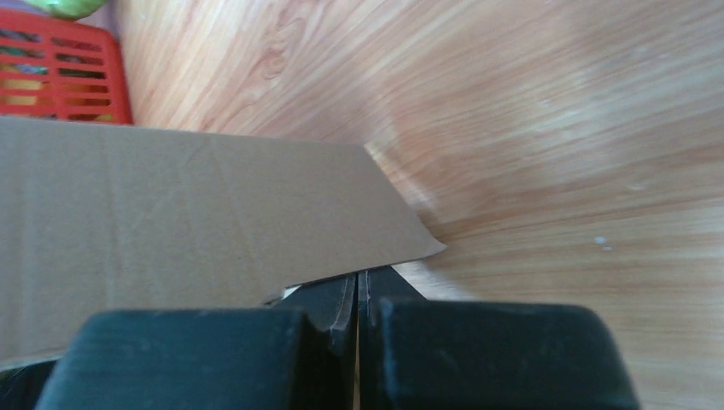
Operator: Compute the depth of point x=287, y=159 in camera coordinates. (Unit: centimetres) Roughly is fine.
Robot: Approx. 13 cm
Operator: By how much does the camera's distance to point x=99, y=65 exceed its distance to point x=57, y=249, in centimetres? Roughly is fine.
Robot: Approx. 32 cm
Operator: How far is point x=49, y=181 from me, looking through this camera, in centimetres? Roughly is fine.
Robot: Approx. 8 cm
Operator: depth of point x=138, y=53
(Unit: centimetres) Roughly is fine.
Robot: Approx. 37 cm
